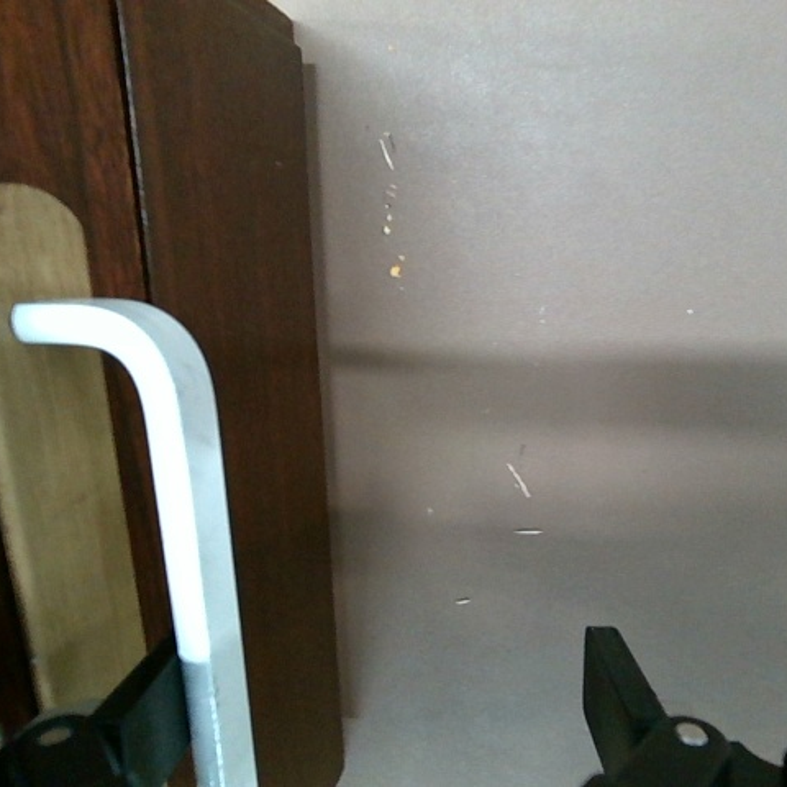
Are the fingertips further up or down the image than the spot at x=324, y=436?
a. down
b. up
a.
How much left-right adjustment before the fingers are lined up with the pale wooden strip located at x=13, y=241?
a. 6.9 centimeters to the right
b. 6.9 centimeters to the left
b.
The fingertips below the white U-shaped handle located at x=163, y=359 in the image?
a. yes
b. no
a.
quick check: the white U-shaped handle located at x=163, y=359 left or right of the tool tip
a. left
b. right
a.
